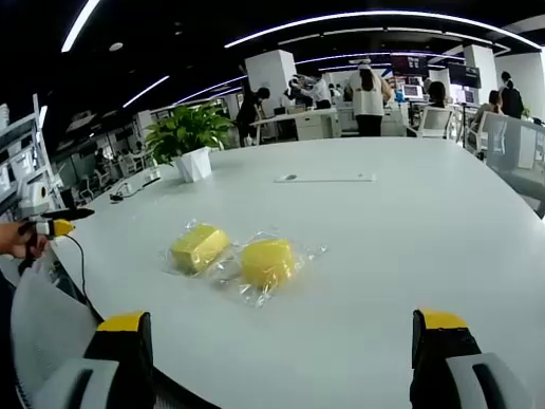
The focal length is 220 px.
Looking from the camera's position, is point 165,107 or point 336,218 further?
point 165,107

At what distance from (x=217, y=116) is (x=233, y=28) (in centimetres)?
376.1

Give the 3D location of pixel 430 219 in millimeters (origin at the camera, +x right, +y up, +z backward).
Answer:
(294, -24, -339)

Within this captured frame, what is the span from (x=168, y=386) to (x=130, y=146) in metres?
7.191

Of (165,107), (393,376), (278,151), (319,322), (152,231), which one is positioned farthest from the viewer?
(165,107)

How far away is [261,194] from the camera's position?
602mm

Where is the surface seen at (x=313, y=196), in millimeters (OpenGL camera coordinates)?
(97, 21, -528)

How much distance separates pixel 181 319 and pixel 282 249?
0.590 ft

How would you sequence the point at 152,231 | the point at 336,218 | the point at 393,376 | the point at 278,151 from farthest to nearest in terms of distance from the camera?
the point at 278,151, the point at 152,231, the point at 336,218, the point at 393,376

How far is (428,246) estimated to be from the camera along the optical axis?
0.281 metres

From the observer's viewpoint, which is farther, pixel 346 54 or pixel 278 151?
pixel 346 54

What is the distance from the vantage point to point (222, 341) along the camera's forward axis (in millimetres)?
225

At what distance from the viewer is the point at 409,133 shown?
218.4 cm

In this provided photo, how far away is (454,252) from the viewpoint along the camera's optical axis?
25.0cm

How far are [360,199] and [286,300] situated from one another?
297 mm

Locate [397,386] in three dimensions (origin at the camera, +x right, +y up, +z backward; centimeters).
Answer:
(11.5, -16.7, -12.8)

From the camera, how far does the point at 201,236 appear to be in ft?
1.278

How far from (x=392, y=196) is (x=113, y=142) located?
23.457ft

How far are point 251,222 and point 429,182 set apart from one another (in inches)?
17.99

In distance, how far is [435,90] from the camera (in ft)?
5.248

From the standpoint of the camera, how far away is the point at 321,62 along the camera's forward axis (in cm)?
552.9

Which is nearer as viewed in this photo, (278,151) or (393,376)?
(393,376)

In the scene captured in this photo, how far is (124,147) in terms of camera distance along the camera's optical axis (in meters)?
5.492
